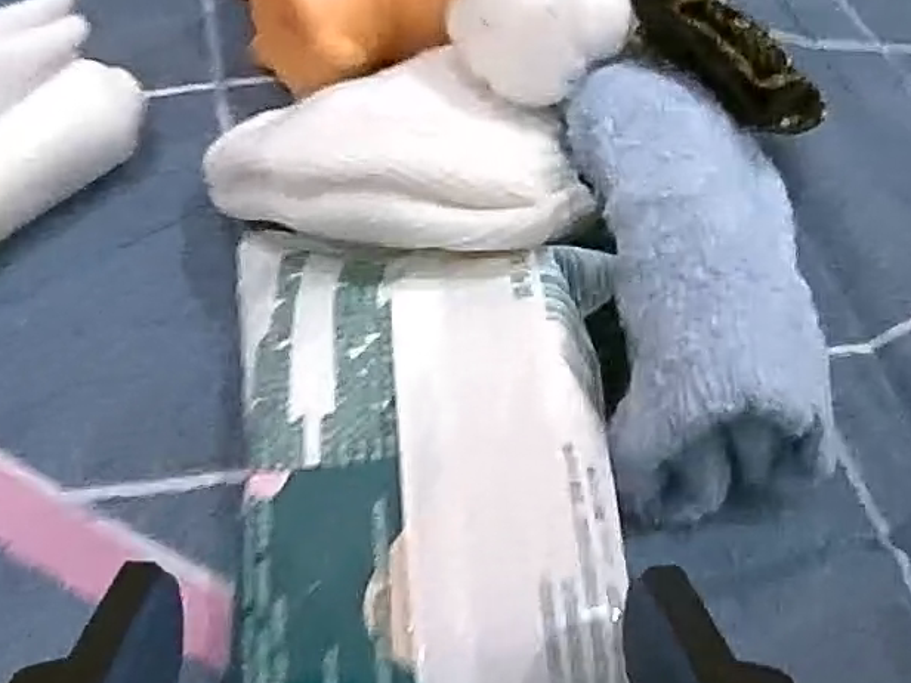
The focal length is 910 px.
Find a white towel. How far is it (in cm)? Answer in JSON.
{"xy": [402, 157], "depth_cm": 18.4}
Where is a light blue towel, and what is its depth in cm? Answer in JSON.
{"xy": [731, 404], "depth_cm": 14.7}
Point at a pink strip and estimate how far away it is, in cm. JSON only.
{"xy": [9, 503], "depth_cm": 17.6}
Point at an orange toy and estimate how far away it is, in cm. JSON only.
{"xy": [337, 9], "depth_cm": 22.3}
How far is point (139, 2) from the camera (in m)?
0.280
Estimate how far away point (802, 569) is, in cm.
17.9
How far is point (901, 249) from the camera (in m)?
0.238
